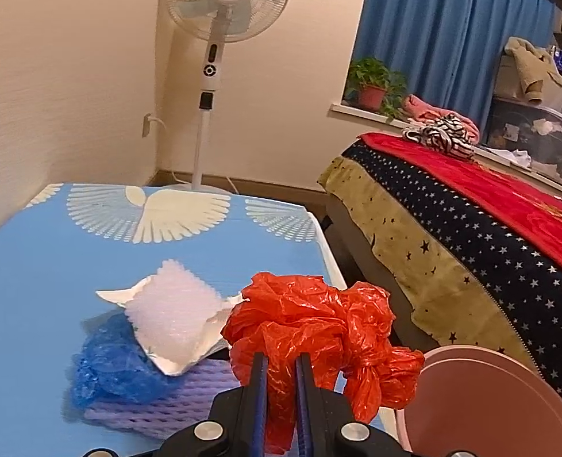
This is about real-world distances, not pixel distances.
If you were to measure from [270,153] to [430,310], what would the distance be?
47.01 inches

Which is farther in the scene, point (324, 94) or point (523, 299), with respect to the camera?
point (324, 94)

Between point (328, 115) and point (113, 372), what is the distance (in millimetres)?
1544

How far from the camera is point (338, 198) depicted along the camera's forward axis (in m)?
1.165

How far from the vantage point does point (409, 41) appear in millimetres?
2028

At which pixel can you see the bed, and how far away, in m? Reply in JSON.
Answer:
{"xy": [542, 268], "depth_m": 0.367}

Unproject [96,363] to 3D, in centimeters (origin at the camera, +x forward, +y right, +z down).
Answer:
(20.3, -12.6, 8.8)

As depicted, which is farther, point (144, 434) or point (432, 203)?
point (432, 203)

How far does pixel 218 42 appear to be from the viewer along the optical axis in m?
1.180

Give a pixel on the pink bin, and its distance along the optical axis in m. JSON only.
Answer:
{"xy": [496, 429], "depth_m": 0.334}

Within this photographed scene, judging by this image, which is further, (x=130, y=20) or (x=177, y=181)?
(x=177, y=181)

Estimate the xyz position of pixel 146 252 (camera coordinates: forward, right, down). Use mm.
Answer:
(412, -165, 26)

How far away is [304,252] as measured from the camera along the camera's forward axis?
1.478 feet

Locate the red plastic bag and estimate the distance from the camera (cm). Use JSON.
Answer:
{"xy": [318, 328], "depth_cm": 13.0}

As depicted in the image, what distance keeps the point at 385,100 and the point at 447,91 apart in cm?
71.6

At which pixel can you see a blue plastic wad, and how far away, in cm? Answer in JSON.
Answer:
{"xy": [111, 368], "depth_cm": 20.1}

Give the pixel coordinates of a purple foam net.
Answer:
(174, 403)

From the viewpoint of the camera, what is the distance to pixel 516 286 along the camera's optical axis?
1.305 feet

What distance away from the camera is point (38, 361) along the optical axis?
0.222m

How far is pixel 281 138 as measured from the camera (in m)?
1.586

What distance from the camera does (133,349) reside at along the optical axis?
0.222 metres

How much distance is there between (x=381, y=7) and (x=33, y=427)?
2.493m
